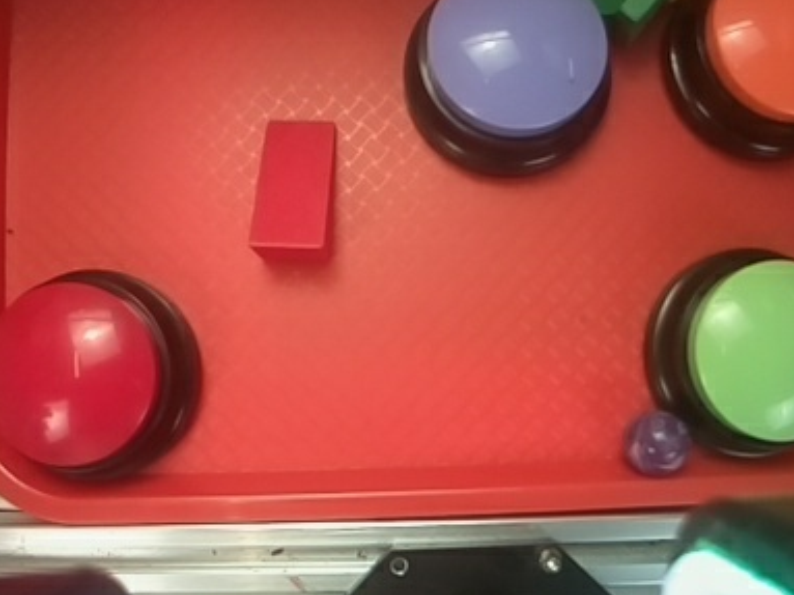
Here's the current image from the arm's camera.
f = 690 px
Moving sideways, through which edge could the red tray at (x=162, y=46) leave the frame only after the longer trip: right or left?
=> Right
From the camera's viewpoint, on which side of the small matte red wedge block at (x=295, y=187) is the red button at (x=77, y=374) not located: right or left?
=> Right
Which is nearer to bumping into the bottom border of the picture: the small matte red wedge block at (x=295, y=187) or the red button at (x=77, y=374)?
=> The red button
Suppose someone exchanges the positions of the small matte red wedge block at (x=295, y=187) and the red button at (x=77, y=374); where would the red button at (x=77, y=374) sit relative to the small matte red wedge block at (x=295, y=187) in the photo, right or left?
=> Right
